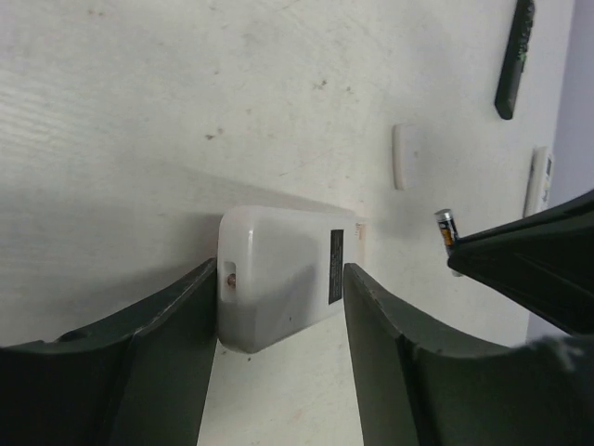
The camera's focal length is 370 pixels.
Query: With the camera held level facing north, which way from centre lies the dark grey battery at pixel 444,216, west or east?
Result: east
Query: If someone wrongly assumed the slim black remote at pixel 514,60 and the dark grey battery at pixel 444,216 were equally far from the camera, would they underestimate or overestimate how big the slim black remote at pixel 514,60 is compared with the dark grey battery at pixel 444,216?
Result: underestimate
Query: If the image is covered over from the bottom upward, is the dark grey battery at pixel 444,216 hidden before the slim black remote at pixel 514,60?
Result: yes
Query: Should the gripper head left in the camera's view if it wants to get sideways closer to the slim black remote at pixel 514,60?
Result: no
